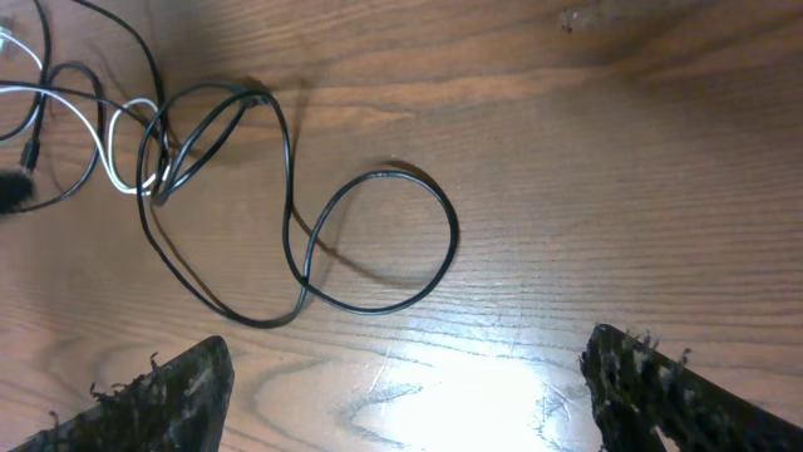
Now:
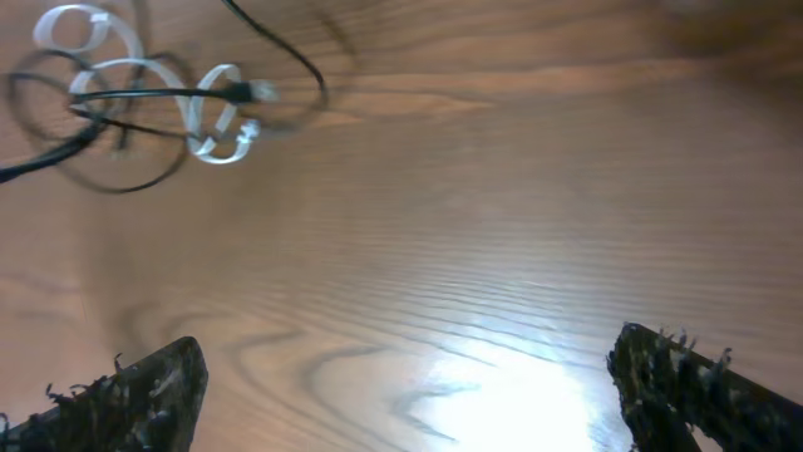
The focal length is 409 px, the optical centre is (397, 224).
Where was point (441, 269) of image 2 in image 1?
[376, 276]
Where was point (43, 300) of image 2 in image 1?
out of view
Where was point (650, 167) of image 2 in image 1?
[558, 167]
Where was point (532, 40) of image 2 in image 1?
[446, 53]
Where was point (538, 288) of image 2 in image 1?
[468, 287]
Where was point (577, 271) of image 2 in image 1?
[502, 268]
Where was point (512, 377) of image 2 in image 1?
[450, 375]
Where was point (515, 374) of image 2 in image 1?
[452, 372]
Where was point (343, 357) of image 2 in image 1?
[285, 373]
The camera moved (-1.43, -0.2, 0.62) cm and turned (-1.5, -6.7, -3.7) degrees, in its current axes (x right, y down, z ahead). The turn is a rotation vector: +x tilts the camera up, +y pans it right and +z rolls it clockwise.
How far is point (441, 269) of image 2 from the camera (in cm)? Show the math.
Match in image 1: (376, 276)
Lens distortion: small
Corrected for the turn = (376, 276) rotated by (1.5, 6.7, 3.7) degrees = (421, 265)
Parallax in x = 421 − 441 = -20 px
Pixels from centre = 421 − 397 = 24 px
Depth = (focal length × move right − pixels from centre × move ahead) ÷ parallax = (409 × (-1.43) − 24 × 0.62) ÷ (-20) = (-584.87 − 14.88) ÷ (-20) = -599.75 ÷ (-20) = 30.0 cm
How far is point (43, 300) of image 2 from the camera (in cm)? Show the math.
Match in image 1: out of view, so can't triangulate
Estimated depth ≈ 61.9 cm
